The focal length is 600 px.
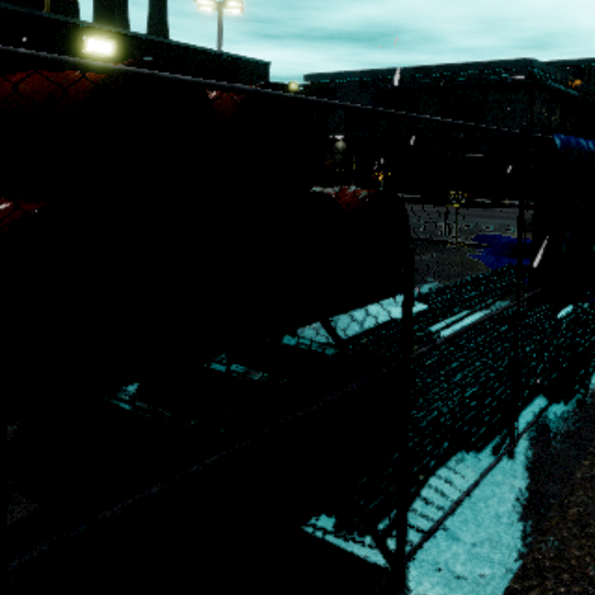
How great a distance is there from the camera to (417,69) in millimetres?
45481

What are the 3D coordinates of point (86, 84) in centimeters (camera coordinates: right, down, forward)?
(-74, -77, 214)

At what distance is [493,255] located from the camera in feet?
58.1

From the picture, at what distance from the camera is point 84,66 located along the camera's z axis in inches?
77.8

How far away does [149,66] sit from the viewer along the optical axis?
85.9 inches

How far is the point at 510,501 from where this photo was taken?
5266 millimetres

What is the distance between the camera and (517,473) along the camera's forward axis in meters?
5.69

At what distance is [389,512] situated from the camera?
513cm

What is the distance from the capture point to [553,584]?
417 centimetres

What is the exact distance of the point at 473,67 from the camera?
42.3 m
